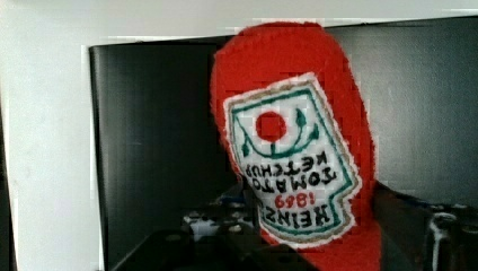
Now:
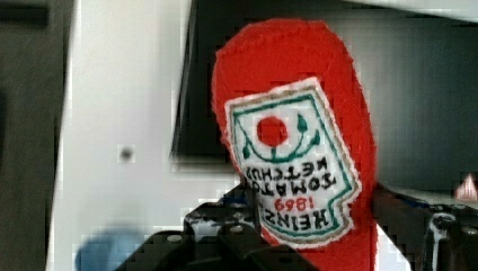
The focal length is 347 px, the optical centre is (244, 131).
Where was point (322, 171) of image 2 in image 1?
moved
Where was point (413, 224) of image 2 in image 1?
on the gripper
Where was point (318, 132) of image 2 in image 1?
moved
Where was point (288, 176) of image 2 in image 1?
moved
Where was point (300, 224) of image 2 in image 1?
moved
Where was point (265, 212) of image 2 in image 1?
moved
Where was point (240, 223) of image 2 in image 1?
on the gripper
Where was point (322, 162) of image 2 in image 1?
moved
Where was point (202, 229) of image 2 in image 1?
moved
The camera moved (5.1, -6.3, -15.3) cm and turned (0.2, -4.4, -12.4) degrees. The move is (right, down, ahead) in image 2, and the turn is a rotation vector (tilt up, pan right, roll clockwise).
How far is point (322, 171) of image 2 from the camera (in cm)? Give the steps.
Same point in image 1: it moved, so can't triangulate
Estimated depth ≈ 13.7 cm
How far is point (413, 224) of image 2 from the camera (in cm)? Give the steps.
Same point in image 1: it moves with the camera, so can't triangulate
Estimated depth ≈ 13.1 cm
